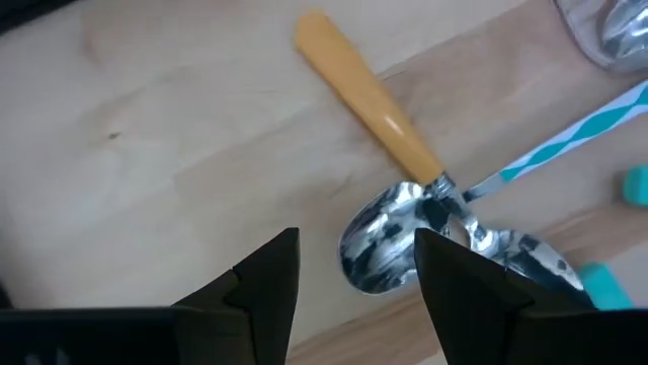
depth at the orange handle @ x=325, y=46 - 6.1 inches
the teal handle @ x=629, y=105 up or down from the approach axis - up
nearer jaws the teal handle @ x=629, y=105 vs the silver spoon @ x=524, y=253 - the silver spoon
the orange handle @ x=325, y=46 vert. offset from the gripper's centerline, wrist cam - 2.5 inches up
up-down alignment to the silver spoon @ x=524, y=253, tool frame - 1.0 inches down
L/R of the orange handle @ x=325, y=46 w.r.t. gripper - left
